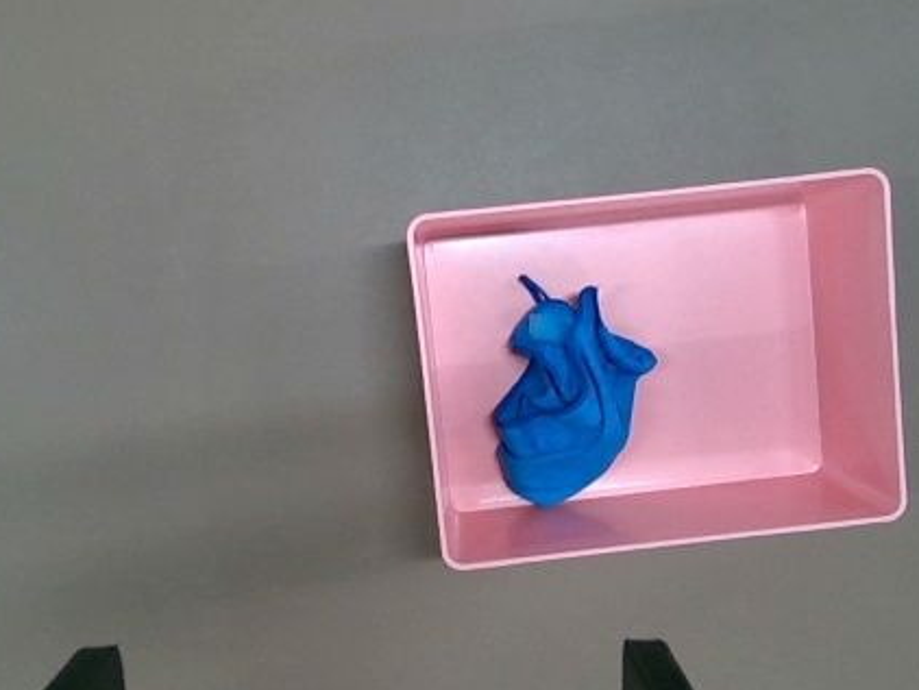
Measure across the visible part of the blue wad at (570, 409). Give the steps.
Physical size ≈ 16.8 cm
Edges: (551, 503), (595, 287)
Apparent size = sqrt((595 - 551)^2 + (503 - 287)^2) = 220 px
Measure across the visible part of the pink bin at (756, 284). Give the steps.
Physical size ≈ 33.2 cm
Edges: (426, 394), (896, 342)
Apparent size = sqrt((896 - 426)^2 + (394 - 342)^2) = 473 px
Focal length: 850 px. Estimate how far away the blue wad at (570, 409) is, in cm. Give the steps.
Distance = focal length * physical size / apparent size = 850 * 16.8 / 220 = 64.9 cm
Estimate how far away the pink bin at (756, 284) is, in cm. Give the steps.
Distance = focal length * physical size / apparent size = 850 * 33.2 / 473 = 59.7 cm
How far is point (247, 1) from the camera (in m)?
0.628
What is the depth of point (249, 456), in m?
0.661
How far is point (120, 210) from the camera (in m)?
0.642
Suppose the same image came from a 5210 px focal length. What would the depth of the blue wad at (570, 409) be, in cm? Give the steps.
Distance = focal length * physical size / apparent size = 5210 * 16.8 / 220 = 397.9 cm
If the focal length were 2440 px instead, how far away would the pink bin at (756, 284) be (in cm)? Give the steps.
Distance = focal length * physical size / apparent size = 2440 * 33.2 / 473 = 171.3 cm
